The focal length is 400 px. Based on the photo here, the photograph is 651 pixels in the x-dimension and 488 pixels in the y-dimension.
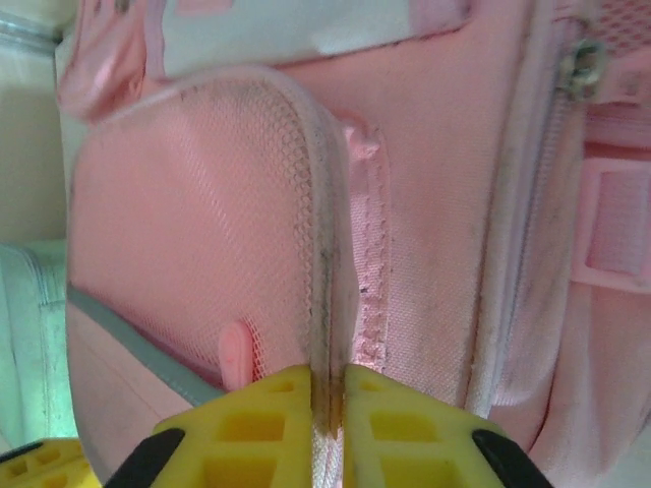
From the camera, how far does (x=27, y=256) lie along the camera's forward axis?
0.399 metres

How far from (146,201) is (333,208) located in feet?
0.338

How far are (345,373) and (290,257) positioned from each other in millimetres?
32

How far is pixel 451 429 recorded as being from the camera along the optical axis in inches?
2.58

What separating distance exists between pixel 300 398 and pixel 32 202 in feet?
2.188

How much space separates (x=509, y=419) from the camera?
14.6 centimetres

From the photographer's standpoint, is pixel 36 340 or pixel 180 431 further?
pixel 36 340

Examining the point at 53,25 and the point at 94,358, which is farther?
the point at 53,25

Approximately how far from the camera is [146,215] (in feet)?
0.540

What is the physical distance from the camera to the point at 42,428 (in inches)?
15.94

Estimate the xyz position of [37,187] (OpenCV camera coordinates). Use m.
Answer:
(-0.423, -0.082, 0.586)

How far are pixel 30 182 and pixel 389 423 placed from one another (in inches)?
26.97

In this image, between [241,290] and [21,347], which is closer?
[241,290]

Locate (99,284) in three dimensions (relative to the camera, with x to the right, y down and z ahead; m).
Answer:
(-0.113, 0.021, 0.201)

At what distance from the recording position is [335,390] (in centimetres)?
8.8

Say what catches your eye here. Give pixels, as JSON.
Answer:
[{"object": "mesh pocket", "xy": [192, 253]}]

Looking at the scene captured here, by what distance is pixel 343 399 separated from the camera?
3.49 inches

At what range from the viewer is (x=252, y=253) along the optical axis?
115 mm
